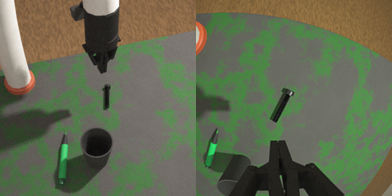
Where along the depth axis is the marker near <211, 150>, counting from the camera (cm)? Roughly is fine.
24 centimeters.
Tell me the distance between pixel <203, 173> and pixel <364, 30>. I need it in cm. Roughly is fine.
189 centimeters.
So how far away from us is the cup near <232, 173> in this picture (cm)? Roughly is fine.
20 centimeters.
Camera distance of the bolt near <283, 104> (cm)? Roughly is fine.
26 centimeters.
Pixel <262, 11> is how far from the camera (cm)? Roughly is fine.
98 centimeters.
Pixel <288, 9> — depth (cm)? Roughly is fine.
103 centimeters.
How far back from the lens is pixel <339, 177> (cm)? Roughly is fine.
37 centimeters.
